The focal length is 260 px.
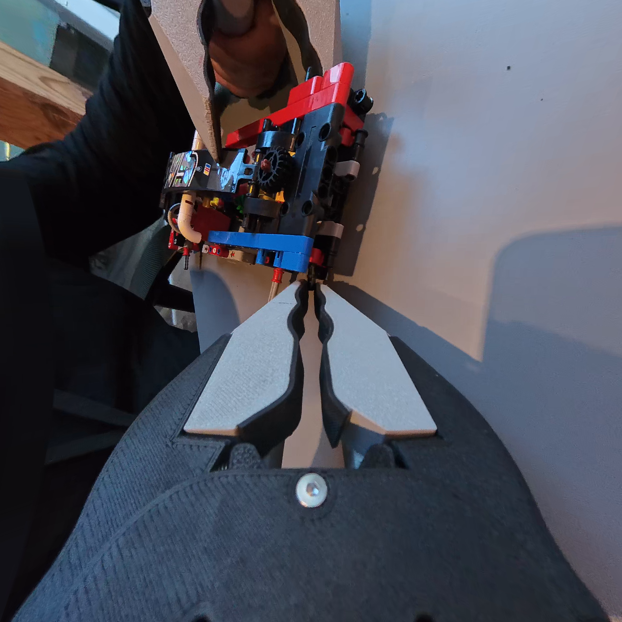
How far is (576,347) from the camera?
0.09 m

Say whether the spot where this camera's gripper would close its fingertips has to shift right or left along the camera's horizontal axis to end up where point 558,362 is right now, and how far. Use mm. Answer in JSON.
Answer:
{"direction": "right", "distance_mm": 87}

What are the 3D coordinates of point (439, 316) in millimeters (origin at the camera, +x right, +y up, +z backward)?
(59, -2, -119)

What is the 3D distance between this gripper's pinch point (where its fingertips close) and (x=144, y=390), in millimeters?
280

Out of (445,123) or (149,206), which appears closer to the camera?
(445,123)

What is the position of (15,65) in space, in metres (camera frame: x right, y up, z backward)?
(-0.755, 0.626, -0.665)

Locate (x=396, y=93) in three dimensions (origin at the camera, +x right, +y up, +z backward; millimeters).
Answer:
(47, 121, -146)

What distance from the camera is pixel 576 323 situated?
89 millimetres

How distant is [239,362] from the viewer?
8.4cm

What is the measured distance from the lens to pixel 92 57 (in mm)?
3219

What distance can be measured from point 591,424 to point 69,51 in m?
5.20

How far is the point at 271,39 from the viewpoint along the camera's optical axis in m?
0.17

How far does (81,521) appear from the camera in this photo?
0.05 m

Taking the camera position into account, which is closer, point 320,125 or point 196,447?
point 196,447

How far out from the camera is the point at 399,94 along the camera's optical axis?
14.4cm

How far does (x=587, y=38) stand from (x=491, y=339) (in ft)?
0.37

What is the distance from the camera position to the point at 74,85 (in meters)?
0.77

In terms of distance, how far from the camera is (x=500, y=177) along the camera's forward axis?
10.8 centimetres

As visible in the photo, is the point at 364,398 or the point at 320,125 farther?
the point at 320,125

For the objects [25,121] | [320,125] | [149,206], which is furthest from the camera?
[25,121]

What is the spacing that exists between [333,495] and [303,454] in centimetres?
12.9

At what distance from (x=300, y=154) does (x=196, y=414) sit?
0.379 ft

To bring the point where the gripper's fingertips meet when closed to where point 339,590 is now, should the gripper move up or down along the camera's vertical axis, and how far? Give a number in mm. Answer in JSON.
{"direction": "down", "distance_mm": 55}

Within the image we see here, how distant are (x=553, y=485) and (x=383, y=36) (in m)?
0.23

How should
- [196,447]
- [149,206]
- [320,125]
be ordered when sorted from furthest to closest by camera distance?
[149,206] → [320,125] → [196,447]

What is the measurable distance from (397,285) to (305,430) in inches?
4.19

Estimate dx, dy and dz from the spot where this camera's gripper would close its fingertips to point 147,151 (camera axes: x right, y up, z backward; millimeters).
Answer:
(-193, 175, -156)
